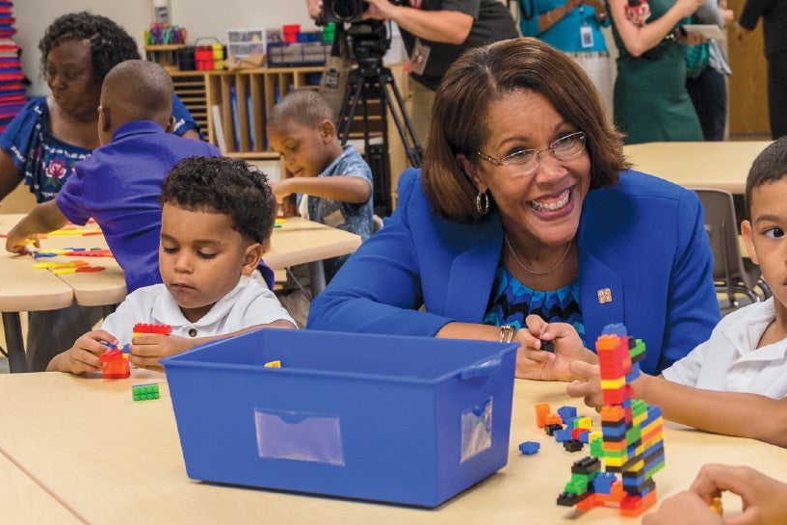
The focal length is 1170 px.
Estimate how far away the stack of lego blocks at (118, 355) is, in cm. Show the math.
Edges: (155, 323), (103, 378)
Actual size ≈ 11.1 cm
Apparent size = √((155 - 103)² + (378 - 323)²) = 76 px
Depth = focal length · actual size / apparent size = 1170 · 11.1 / 76 = 170.9 cm
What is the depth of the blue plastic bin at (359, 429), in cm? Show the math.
Edges: (170, 404), (510, 429)
Actual size ≈ 34.0 cm
Apparent size = √((510 - 170)² + (429 - 404)²) = 341 px
Depth = focal length · actual size / apparent size = 1170 · 34.0 / 341 = 116.7 cm
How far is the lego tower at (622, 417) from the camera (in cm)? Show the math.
Edges: (622, 325), (577, 510)
Actual size ≈ 18.4 cm
Apparent size = √((622 - 577)² + (510 - 325)²) = 190 px
Depth = focal length · actual size / apparent size = 1170 · 18.4 / 190 = 113.3 cm
